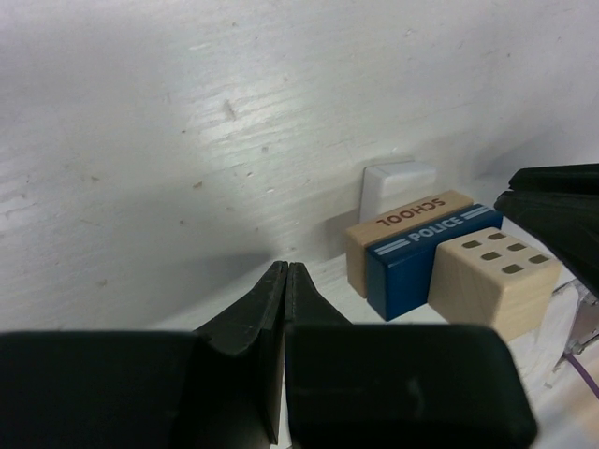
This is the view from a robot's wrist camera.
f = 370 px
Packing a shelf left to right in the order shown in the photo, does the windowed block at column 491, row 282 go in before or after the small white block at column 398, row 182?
After
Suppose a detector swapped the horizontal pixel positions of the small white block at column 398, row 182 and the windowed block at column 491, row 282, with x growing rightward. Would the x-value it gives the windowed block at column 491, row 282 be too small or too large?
Too small
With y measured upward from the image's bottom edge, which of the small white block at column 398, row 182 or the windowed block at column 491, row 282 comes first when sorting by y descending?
The small white block
